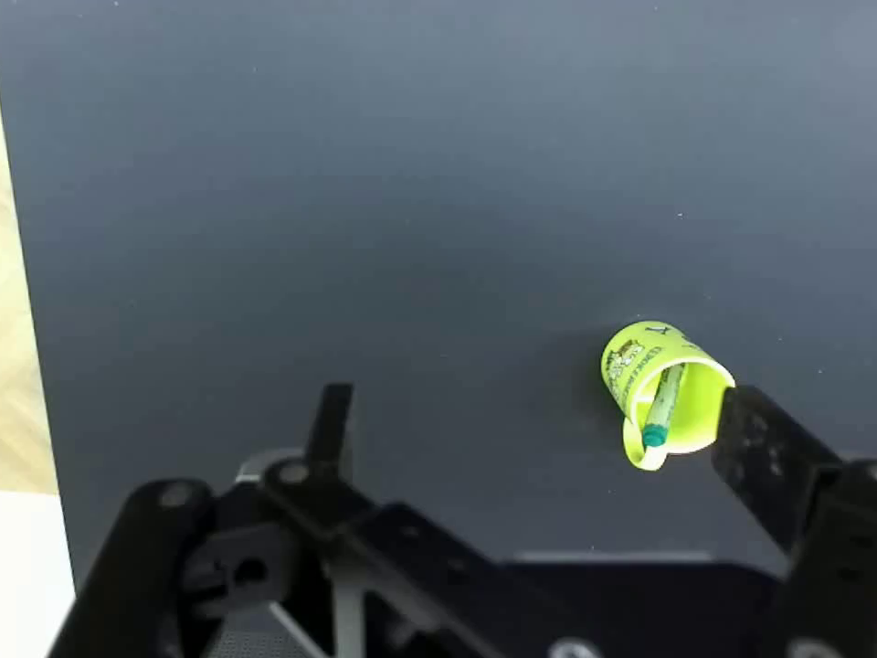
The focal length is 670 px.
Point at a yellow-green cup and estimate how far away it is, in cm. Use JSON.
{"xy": [649, 348], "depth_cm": 57.1}
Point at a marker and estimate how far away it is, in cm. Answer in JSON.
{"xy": [660, 412], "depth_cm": 55.1}
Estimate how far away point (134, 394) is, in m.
0.640
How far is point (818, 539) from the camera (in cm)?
9.2
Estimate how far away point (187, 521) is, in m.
0.102
